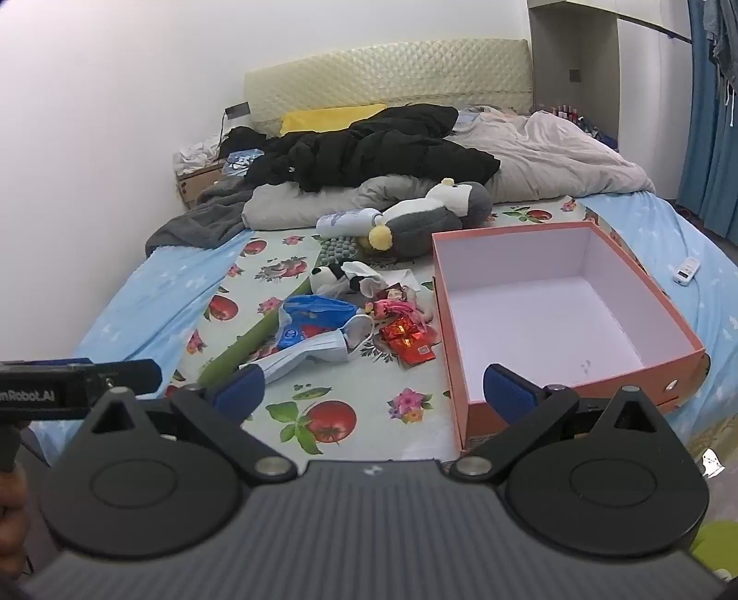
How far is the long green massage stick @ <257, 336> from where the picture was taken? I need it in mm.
563
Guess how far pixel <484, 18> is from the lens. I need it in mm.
1609
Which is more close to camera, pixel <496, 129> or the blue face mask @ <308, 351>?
blue face mask @ <308, 351>
